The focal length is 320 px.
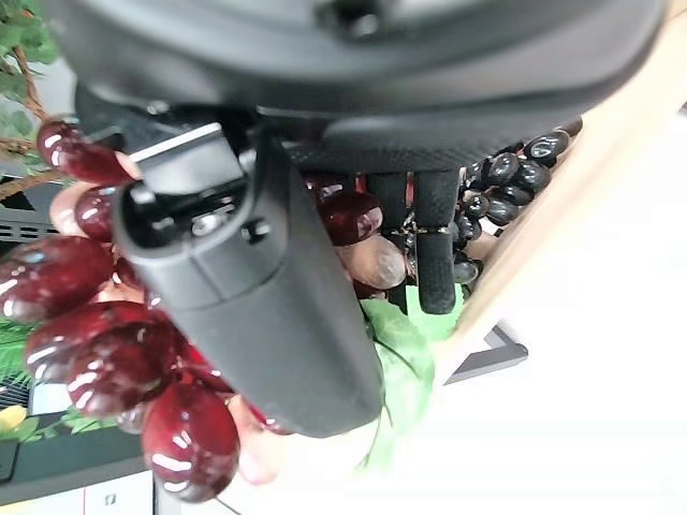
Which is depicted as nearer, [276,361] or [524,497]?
[276,361]

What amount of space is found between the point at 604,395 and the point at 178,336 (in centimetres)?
61.3

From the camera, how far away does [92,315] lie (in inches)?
3.54

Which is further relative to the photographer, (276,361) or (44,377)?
(44,377)

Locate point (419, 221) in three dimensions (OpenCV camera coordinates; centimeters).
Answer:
(3.4, -2.0, 14.1)

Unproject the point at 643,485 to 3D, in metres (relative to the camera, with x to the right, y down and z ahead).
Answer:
(0.424, 0.306, 0.438)

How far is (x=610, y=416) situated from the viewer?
476 millimetres

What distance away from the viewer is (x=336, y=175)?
106 millimetres

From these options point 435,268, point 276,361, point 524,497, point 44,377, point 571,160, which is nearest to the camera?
point 276,361

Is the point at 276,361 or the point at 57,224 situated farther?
the point at 57,224

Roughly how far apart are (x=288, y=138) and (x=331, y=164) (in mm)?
18

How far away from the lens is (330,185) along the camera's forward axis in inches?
4.68

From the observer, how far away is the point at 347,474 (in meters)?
0.103

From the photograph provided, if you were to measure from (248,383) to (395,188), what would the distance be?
107 mm

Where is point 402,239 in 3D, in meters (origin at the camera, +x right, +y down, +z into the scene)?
(0.030, -0.013, 0.156)

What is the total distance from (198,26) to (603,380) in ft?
2.102

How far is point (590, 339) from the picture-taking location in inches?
19.64

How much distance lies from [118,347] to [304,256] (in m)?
0.060

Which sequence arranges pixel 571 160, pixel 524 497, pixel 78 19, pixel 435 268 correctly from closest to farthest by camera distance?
pixel 78 19
pixel 435 268
pixel 571 160
pixel 524 497

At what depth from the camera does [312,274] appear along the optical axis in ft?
0.197

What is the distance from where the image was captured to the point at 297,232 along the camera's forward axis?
0.057 meters

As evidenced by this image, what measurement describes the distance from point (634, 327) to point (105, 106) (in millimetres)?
620

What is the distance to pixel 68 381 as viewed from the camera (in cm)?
8.0
